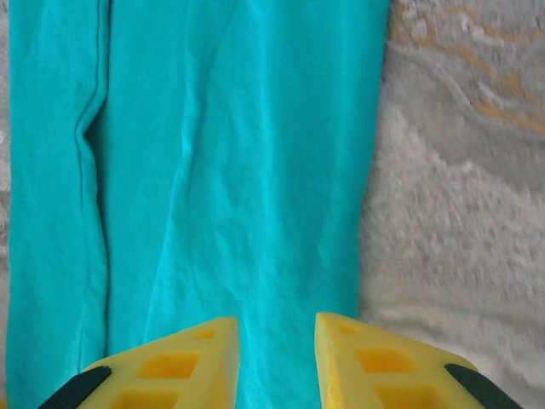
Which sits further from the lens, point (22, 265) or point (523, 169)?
Point (22, 265)
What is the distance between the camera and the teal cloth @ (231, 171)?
Approx. 0.138 meters
